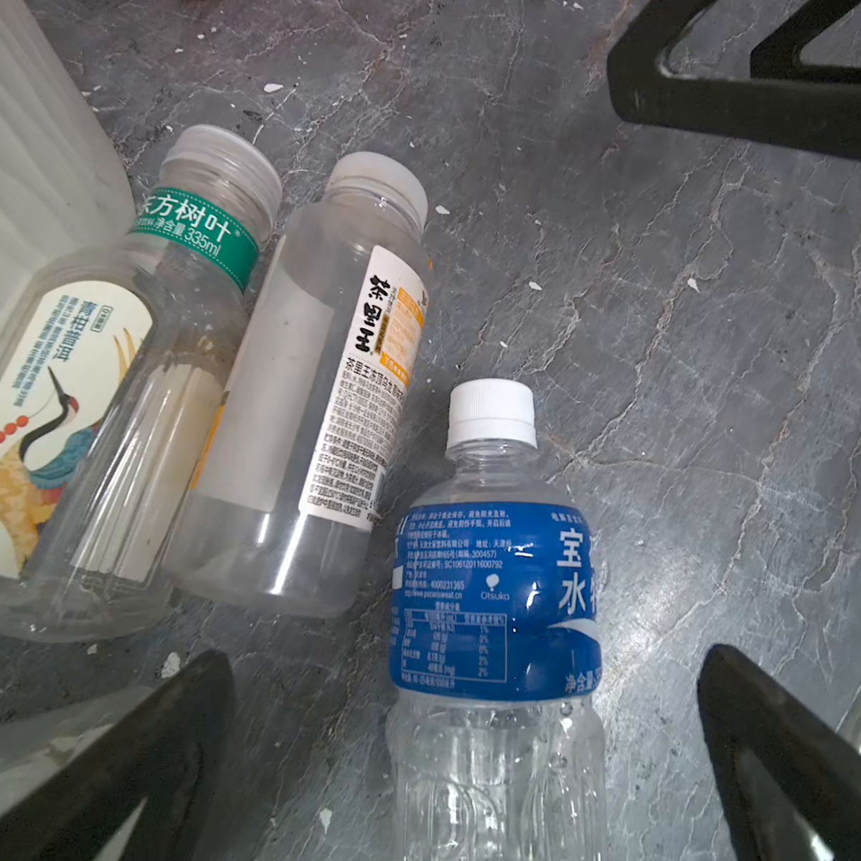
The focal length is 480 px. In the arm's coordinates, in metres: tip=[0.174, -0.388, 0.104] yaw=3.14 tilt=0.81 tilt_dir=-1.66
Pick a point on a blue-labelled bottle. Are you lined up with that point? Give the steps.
Blue-labelled bottle: pixel (496, 730)
Going straight down, the gripper lands at: (455, 664)
Offset right in the image ≈ 0.011 m
Offset up in the image ≈ -0.014 m
Image right, in the arm's axes = (cos(yaw), sin(yaw)) = (cos(3.14), sin(3.14)) = (-1.000, 0.002)
Image up, in the arm's axes = (-sin(yaw), cos(yaw)) = (-0.002, -1.000)
Move = offset right × image right + offset up × image up = 0.011 × (-1.000, 0.002) + (-0.014) × (-0.002, -1.000) = (-0.011, 0.014) m
New position = tip + move = (0.174, -0.388) + (-0.011, 0.014) = (0.163, -0.374) m
Distance to move = √((-0.011)² + 0.014²) = 0.018 m
Lined up (within 0.02 m)? 0.018 < 0.02, so yes
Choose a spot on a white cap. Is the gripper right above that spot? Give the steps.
White cap: pixel (491, 405)
Going straight down, the gripper lands at: (455, 664)
Offset right in the image ≈ 0.014 m
Offset up in the image ≈ 0.071 m
Image right, in the arm's axes = (cos(yaw), sin(yaw)) = (cos(3.14), sin(3.14)) = (-1.000, 0.002)
Image up, in the arm's axes = (-sin(yaw), cos(yaw)) = (-0.002, -1.000)
Move = offset right × image right + offset up × image up = 0.014 × (-1.000, 0.002) + 0.071 × (-0.002, -1.000) = (-0.014, -0.071) m
New position = tip + move = (0.174, -0.388) + (-0.014, -0.071) = (0.160, -0.459) m
Distance to move = √((-0.014)² + (-0.071)²) = 0.072 m
Lined up (within 0.02 m)? 0.072 ≥ 0.02, so no
